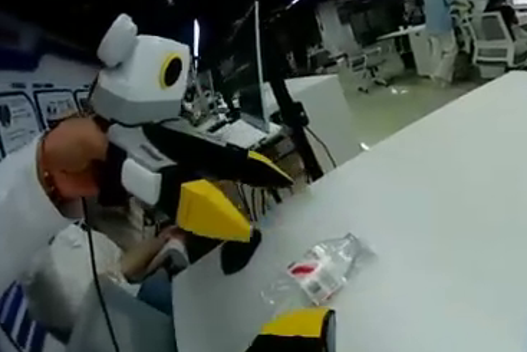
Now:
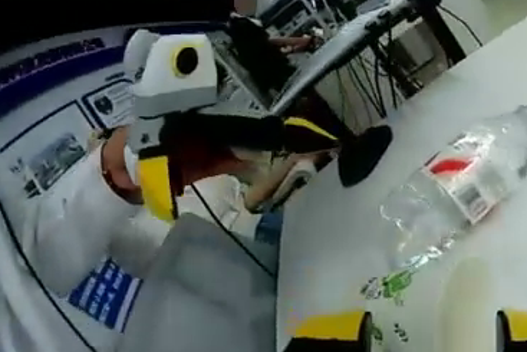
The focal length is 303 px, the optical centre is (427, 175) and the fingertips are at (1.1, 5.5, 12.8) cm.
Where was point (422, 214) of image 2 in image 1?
[288, 298]
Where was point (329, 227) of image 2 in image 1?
[218, 304]
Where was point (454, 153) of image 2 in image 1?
[306, 261]
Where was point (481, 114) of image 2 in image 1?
[325, 234]
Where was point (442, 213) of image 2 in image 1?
[299, 296]
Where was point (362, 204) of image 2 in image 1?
[243, 289]
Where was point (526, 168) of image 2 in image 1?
[349, 273]
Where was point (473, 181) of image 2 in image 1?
[316, 280]
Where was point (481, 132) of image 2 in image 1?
[322, 249]
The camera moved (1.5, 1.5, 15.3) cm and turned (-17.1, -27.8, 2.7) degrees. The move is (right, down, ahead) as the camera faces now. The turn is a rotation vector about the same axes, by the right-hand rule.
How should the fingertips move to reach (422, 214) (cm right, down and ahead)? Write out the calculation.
In image 1: (288, 298)
Lens distortion: too large to triangulate
Depth by eye ≈ 22.1 cm
Right of the camera = (x - centre x) · depth / focal length = (422 - 427) · 22.1 / 303 = -0.4 cm
Down from the camera = (y - centre y) · depth / focal length = (214 - 175) · 22.1 / 303 = 2.8 cm
Offset = (right, down, depth) - fingertips = (-0.4, 2.8, 22.1) - (1.1, 5.5, 12.8) = (-1.5, -2.7, 9.3) cm
Between the fingers? no
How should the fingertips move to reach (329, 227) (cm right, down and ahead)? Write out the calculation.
In image 1: (218, 304)
Lens distortion: too large to triangulate
Depth by eye ≈ 35.7 cm
Right of the camera ≈ -12.1 cm
Down from the camera ≈ 6.5 cm
Offset = (right, down, depth) - fingertips = (-12.1, 6.5, 35.7) - (1.1, 5.5, 12.8) = (-13.2, 1.0, 22.9) cm
Between the fingers? no
